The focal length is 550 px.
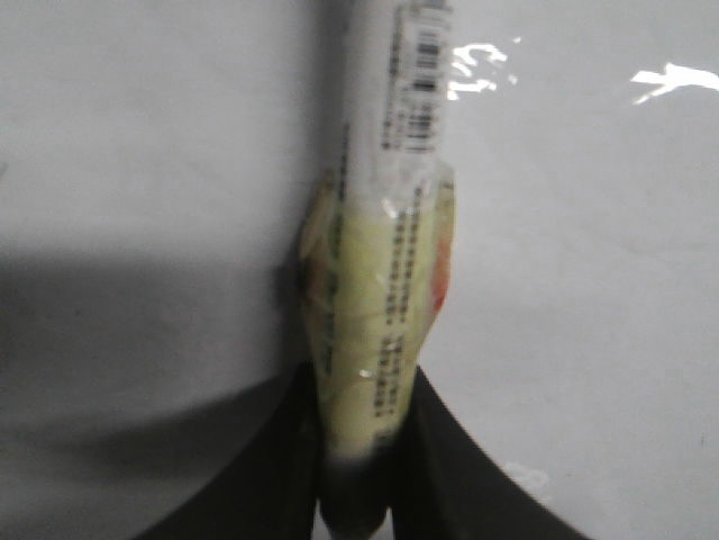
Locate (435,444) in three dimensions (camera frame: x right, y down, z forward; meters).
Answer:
(0.011, 0.029, 0.082)

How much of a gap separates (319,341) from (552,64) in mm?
64

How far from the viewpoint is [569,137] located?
0.106 m

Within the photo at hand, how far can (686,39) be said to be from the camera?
0.337ft

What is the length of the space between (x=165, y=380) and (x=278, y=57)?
0.066 metres

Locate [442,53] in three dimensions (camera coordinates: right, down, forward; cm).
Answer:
(1.1, -2.5, 7.2)

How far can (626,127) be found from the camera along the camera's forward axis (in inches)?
4.22

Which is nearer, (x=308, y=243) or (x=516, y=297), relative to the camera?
(x=308, y=243)

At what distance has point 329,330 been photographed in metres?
0.085

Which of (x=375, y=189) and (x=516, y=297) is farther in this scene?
(x=516, y=297)

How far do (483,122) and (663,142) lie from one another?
0.124 feet

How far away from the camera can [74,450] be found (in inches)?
4.49

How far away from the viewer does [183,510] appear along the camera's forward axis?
0.066m

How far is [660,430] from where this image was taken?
5.43 inches

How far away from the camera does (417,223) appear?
78mm

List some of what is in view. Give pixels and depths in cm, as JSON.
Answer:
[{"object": "marker", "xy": [388, 259], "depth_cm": 7.8}]

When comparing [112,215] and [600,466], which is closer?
[112,215]
